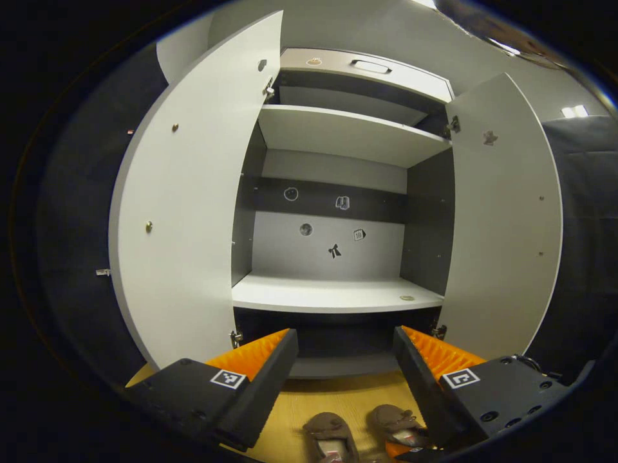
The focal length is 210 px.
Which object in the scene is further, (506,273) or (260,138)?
(260,138)

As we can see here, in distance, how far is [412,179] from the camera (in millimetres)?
626

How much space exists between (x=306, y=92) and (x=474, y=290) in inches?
29.87

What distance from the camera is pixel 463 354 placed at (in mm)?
73

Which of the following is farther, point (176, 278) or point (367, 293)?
point (367, 293)

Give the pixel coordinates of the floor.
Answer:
(346, 395)

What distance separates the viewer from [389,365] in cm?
36.6

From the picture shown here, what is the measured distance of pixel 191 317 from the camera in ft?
0.665

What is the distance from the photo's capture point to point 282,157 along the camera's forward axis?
648 millimetres

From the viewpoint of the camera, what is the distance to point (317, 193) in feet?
2.137

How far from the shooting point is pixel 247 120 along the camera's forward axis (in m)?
0.330

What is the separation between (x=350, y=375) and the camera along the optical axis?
1.129 ft

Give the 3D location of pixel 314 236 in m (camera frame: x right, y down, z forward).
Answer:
(0.017, 0.017, 0.653)

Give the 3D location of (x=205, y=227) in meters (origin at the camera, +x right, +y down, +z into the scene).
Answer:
(-0.143, -0.006, 0.259)

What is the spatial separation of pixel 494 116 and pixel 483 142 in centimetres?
8.3

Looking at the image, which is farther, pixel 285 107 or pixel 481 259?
pixel 285 107

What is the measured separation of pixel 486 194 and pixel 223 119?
48.7cm

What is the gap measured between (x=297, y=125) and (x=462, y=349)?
721 millimetres
